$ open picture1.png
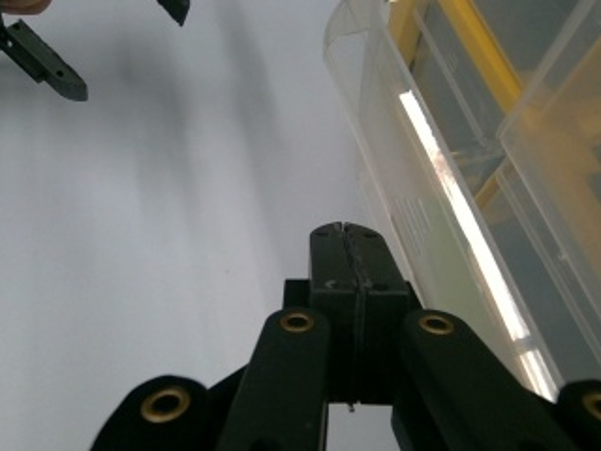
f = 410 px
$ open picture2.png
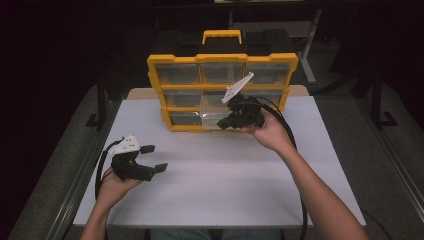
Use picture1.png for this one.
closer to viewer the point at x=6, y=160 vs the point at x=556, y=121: The point at x=556, y=121.
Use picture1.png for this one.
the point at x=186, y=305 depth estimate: 265 millimetres.
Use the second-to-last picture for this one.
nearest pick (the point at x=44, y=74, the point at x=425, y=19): The point at x=44, y=74.
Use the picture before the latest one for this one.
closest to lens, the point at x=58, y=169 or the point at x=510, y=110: The point at x=510, y=110.
